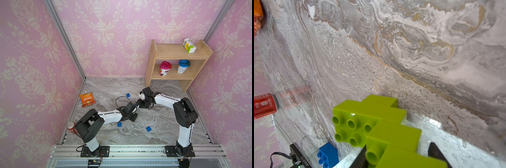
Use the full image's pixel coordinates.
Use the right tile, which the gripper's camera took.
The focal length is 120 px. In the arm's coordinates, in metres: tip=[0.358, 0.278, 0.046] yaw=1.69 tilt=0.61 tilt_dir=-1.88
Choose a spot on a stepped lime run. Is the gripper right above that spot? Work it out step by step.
Stepped lime run: pixel (369, 114)
Spot straight below the gripper: (417, 127)
Gap right in the image ≈ -0.028 m
Gap up in the image ≈ 0.021 m
Image right, in the arm's axes = (cos(yaw), sin(yaw)) = (cos(1.69), sin(1.69)) = (-0.119, 0.993)
Image up, in the arm's axes = (-sin(yaw), cos(yaw)) = (-0.993, -0.119)
Move = gap right × image right + gap up × image up = -0.028 × (-0.119, 0.993) + 0.021 × (-0.993, -0.119) = (-0.018, -0.030) m
Target = tip + move = (0.358, 0.278) + (-0.018, -0.030) = (0.340, 0.248) m
Length of the move = √((-0.018)² + (-0.030)²) = 0.035 m
Lined up (within 0.02 m)? 0.035 ≥ 0.02, so no
